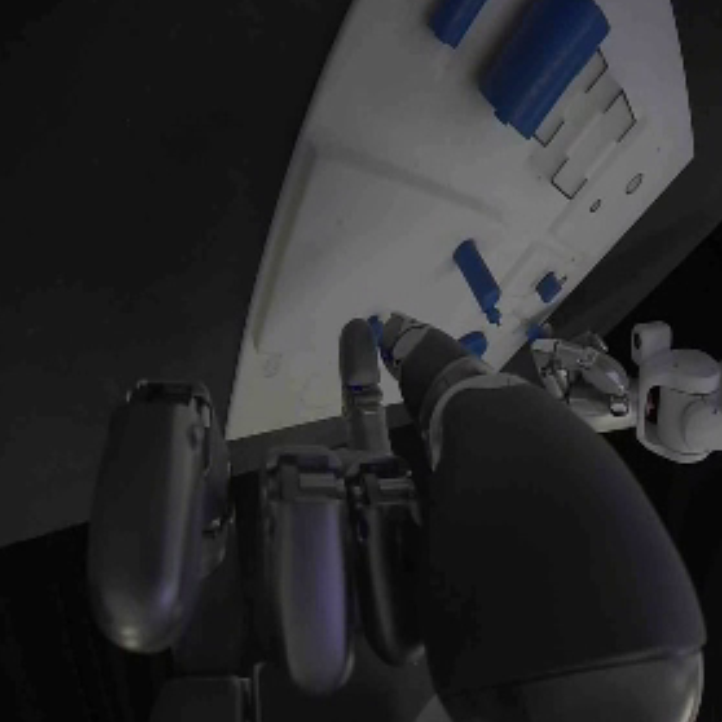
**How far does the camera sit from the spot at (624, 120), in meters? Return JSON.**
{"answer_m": 0.165}

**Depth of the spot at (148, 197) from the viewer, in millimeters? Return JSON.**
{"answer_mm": 139}

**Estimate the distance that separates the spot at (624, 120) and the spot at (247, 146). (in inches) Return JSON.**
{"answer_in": 8.8}

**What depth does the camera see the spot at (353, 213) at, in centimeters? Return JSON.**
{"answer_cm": 16.7}

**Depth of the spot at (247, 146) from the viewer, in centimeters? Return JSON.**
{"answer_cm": 14.4}

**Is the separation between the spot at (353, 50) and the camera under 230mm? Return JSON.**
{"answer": true}

